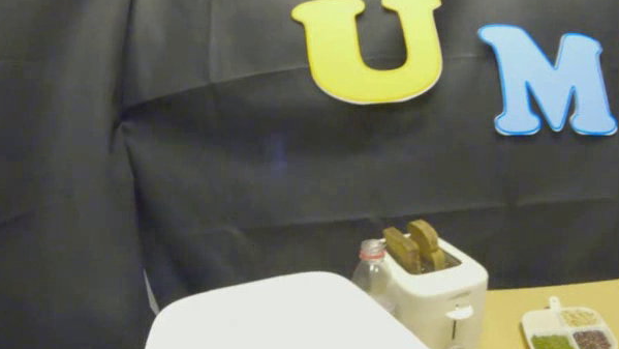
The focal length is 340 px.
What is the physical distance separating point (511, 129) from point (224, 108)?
0.589 metres

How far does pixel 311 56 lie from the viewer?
63.0 centimetres

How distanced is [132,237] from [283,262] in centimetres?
41.5

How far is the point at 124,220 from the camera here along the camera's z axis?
74.7 cm

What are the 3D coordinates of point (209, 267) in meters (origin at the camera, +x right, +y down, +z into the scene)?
(-0.250, 0.252, 0.749)

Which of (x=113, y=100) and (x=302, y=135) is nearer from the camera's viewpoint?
(x=302, y=135)

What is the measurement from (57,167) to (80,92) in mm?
225

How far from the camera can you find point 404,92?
23.35 inches

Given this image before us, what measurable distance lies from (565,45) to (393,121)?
43.3 centimetres

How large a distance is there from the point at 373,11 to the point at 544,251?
66.6cm

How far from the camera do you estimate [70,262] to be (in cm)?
55.9

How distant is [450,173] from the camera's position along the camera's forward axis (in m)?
0.588

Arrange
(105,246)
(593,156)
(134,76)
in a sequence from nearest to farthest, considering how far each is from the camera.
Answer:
1. (593,156)
2. (105,246)
3. (134,76)

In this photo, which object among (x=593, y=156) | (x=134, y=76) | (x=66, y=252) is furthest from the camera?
(x=134, y=76)

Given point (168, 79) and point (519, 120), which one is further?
point (168, 79)

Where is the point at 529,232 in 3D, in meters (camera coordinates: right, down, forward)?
(0.451, 0.118, 0.554)

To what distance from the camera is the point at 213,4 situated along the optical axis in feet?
2.236

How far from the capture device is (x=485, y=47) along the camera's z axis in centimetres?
54.1

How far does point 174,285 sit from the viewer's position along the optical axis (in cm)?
78.3

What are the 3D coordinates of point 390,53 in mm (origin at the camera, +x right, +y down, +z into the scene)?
(155, -278, 602)

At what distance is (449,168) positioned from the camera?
23.13 inches

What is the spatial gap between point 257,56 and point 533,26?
58.3cm
